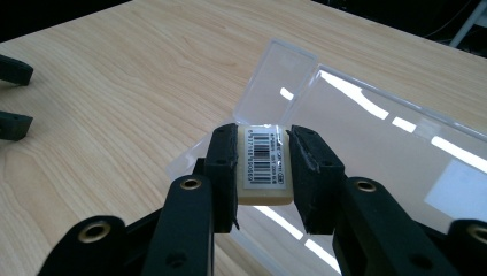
What would you say the width of the white barcode label is? I need it in cm. Leave out the unit. 1.5
Looking at this photo, what's the depth of the white barcode label? I need it in cm. Leave out the unit. 10.1
distance from camera to the small cream eraser? I need it in cm. Leave out the unit. 9.4
